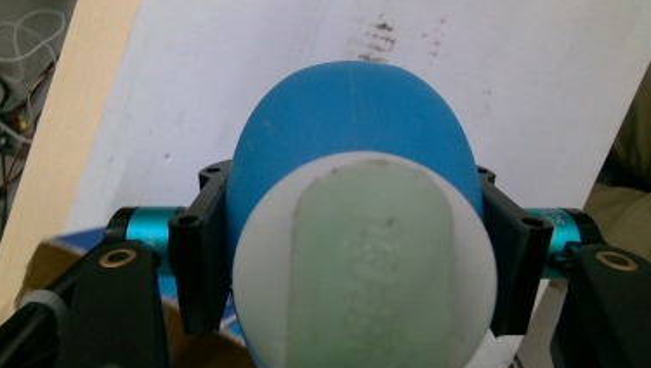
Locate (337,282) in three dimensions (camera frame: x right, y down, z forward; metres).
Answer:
(0.002, 0.016, 0.063)

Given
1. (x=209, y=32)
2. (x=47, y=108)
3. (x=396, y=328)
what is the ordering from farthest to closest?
(x=47, y=108), (x=209, y=32), (x=396, y=328)

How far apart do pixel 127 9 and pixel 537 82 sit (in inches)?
17.07

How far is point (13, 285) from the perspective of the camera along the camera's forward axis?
44.8 cm

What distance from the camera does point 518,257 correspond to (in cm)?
8.3

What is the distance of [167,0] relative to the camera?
15.66 inches

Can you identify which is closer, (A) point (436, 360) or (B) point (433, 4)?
(A) point (436, 360)

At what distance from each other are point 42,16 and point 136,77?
3.429 feet

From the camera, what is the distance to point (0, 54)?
44.45 inches

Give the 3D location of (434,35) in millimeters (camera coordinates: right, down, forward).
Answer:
(106, -145, 370)

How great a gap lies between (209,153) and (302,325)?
1.195 feet

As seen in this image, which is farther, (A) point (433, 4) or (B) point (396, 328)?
(A) point (433, 4)

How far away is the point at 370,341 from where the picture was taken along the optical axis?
0.205 ft

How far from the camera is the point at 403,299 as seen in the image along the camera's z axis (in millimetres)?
63

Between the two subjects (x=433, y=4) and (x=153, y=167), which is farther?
(x=153, y=167)

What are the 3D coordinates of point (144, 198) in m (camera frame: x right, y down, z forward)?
(-0.202, 0.016, 0.412)

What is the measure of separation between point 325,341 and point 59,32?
141.1 centimetres

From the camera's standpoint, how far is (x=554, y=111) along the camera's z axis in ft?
1.191

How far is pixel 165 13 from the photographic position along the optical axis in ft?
1.309

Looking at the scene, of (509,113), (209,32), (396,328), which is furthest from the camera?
(209,32)

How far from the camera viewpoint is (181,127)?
40.3 cm

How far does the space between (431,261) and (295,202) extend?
0.081 ft
